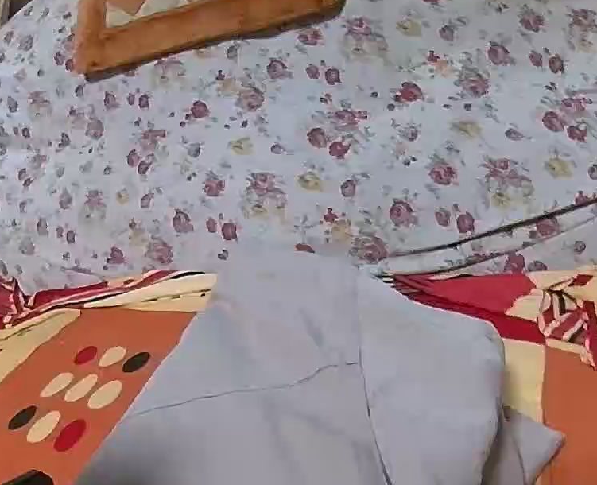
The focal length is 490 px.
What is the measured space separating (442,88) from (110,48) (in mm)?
437

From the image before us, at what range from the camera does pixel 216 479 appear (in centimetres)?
19.2

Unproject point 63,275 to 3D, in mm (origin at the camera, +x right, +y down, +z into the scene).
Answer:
(-338, 29, 656)

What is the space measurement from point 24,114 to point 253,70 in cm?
41.6

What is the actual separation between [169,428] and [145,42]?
1.790ft

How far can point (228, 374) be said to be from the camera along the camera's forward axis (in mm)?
252

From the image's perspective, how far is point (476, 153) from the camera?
0.48 m

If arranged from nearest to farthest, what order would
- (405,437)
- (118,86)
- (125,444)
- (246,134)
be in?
(405,437) → (125,444) → (246,134) → (118,86)

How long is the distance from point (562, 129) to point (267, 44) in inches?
13.47

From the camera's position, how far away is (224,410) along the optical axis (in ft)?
0.75

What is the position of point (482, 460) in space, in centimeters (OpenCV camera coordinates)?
(7.5, 8.4, 17.3)

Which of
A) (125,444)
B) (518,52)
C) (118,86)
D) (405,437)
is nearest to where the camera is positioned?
(405,437)

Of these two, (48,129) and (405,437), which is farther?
(48,129)

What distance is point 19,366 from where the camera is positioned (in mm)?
468

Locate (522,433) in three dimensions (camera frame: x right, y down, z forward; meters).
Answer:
(0.123, 0.098, 0.232)

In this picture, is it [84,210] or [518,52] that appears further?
[84,210]

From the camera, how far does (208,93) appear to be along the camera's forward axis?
23.32 inches

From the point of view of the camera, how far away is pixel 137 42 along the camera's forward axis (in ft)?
1.99

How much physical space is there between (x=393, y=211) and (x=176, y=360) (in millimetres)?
290

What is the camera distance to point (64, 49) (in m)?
0.66

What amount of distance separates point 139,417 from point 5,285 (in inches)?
23.05

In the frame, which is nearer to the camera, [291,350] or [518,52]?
[291,350]

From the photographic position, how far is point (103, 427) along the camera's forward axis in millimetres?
339
